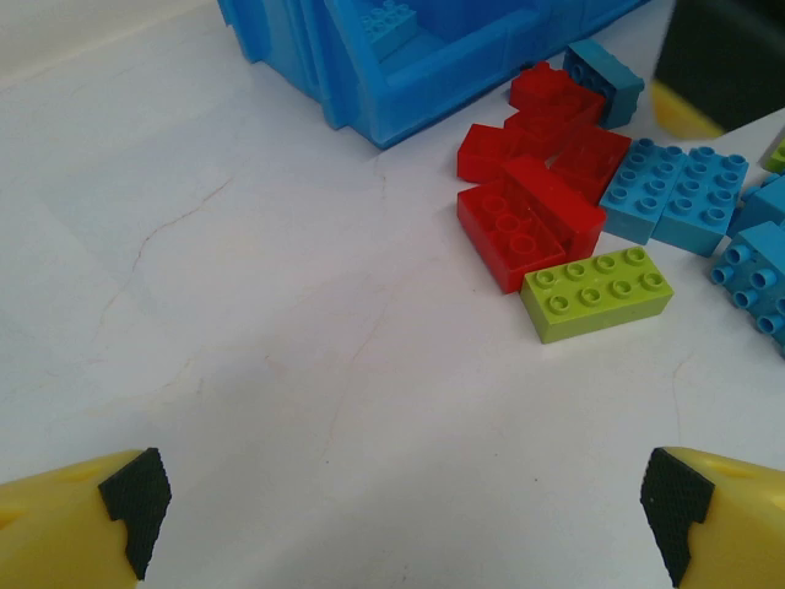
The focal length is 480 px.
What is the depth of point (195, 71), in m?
0.43
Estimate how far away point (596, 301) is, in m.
0.23
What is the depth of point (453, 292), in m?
0.26
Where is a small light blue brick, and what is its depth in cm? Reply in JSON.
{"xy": [590, 64], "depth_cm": 32.4}
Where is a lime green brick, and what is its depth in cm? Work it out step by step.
Location: (611, 288)
Edge pixels: (527, 311), (663, 276)
Apparent span = √((663 - 527)² + (311 - 276)²) = 140 px
True span ≈ 6.6 cm
Distance from the camera = focal length · true span / apparent span = 480 · 6.6 / 140 = 22.6 cm
